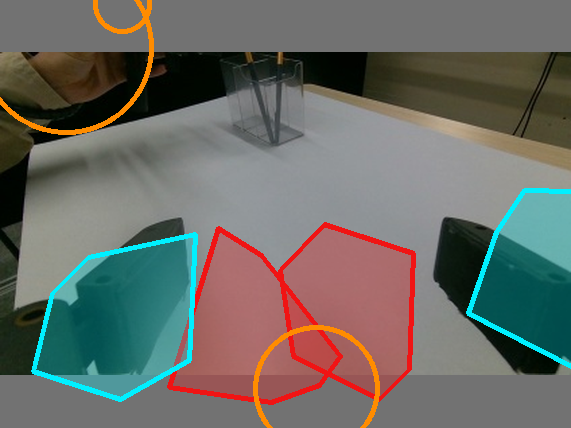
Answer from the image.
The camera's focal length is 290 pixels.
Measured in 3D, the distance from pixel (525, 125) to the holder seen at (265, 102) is 1258 mm.
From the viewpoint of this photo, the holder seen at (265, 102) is 377 mm away.
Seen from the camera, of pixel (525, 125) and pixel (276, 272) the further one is pixel (525, 125).
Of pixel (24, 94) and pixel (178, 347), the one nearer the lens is pixel (178, 347).
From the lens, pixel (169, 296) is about 81 mm away.
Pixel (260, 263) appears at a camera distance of 240 mm.
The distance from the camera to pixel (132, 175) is 383 mm.
